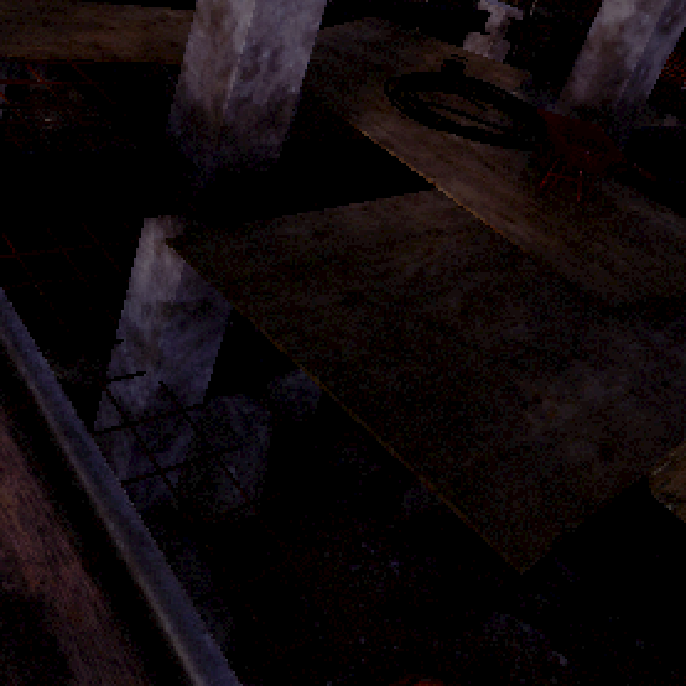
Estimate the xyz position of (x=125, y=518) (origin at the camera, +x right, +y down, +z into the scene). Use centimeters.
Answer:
(-34, 26, 124)

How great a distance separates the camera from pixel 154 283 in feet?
19.6

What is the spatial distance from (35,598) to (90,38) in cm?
672

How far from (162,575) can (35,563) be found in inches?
7.4

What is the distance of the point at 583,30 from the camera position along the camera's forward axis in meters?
16.9

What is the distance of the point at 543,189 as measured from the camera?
6868mm

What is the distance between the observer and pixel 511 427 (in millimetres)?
4098

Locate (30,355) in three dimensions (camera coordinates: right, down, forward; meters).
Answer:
(-0.58, 0.02, 1.43)

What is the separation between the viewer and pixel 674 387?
495cm

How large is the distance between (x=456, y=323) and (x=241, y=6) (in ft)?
7.63

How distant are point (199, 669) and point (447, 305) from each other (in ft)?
12.6

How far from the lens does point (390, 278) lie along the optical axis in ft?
16.0

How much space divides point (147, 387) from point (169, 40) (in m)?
3.47

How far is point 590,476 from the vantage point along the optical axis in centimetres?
401

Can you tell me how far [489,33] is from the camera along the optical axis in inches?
581

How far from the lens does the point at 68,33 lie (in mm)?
6604

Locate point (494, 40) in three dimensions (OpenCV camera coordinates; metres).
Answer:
(2.82, -5.75, 14.79)
